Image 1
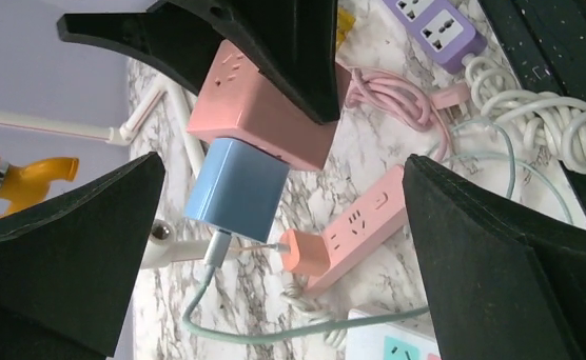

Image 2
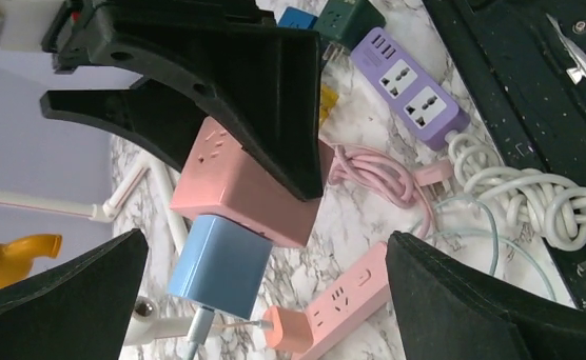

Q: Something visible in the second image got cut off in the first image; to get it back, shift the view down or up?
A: up
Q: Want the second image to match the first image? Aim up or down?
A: down
